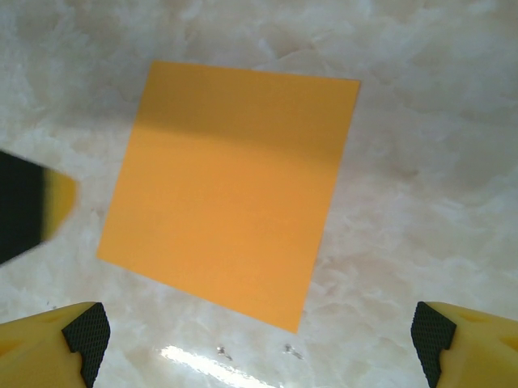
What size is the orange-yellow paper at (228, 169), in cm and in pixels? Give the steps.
Physical size ≈ 19.6 cm
Edge pixels: (196, 295), (254, 71)
Apparent size = sqrt((254 - 196)^2 + (295 - 71)^2) = 231 px
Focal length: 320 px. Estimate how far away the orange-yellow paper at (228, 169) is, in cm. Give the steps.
Depth = focal length * physical size / apparent size = 320 * 19.6 / 231 = 27.2 cm
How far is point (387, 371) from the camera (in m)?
0.213
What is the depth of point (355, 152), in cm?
23.9
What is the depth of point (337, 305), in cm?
22.9
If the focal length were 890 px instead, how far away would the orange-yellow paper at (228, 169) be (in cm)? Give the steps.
Depth = focal length * physical size / apparent size = 890 * 19.6 / 231 = 75.5 cm
